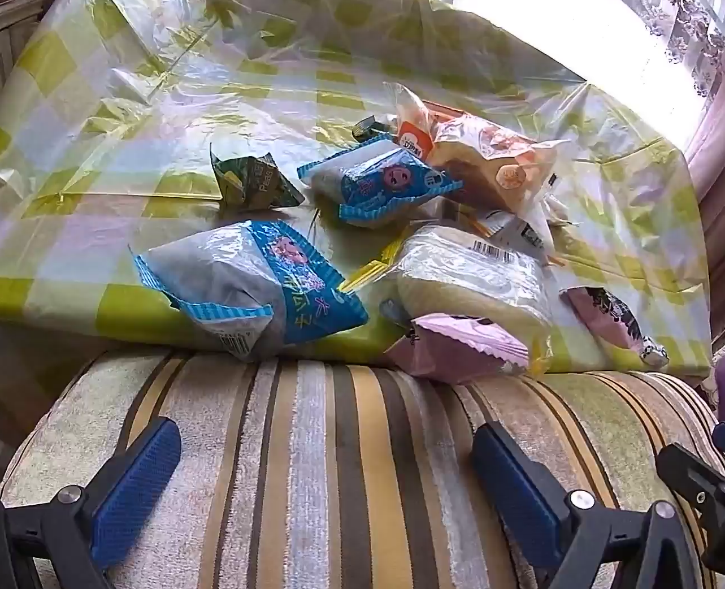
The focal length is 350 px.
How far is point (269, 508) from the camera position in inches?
3.24

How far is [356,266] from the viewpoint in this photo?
0.657 ft

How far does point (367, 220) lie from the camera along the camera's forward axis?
201mm

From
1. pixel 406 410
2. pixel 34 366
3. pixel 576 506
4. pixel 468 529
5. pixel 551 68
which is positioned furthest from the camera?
pixel 551 68

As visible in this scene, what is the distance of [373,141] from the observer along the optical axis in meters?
0.23

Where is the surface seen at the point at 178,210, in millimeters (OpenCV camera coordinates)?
(-115, -56, 195)

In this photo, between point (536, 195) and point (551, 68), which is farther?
point (551, 68)

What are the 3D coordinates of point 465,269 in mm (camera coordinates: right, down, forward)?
(47, -12, 155)

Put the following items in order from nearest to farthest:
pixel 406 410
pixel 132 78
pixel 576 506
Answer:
pixel 576 506
pixel 406 410
pixel 132 78

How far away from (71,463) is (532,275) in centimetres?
21.3

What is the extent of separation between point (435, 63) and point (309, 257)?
589 mm

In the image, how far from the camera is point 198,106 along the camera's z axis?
0.29 m

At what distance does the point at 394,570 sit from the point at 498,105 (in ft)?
2.17

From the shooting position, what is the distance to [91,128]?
0.22 metres

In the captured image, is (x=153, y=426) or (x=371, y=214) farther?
(x=371, y=214)

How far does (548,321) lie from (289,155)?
0.22 metres

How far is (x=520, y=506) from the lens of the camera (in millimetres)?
74

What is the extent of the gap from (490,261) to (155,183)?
22.1cm

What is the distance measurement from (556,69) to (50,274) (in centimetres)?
85.3

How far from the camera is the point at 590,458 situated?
0.355 feet

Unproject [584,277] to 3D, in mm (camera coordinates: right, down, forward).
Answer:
(202, -19, 270)

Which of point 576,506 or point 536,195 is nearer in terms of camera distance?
point 576,506

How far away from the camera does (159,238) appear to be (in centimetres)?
17.8
